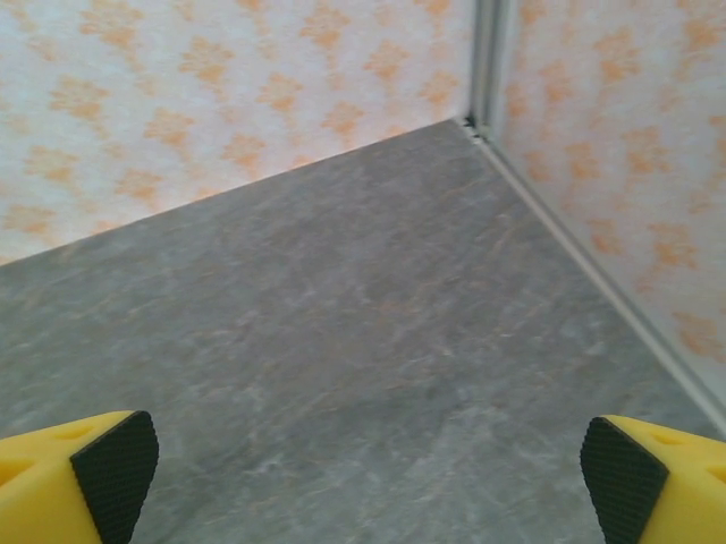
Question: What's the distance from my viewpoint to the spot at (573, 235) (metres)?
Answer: 0.571 m

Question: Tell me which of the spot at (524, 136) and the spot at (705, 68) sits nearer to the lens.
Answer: the spot at (705, 68)

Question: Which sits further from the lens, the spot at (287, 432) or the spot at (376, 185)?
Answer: the spot at (376, 185)

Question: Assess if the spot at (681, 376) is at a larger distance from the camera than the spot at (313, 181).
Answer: no

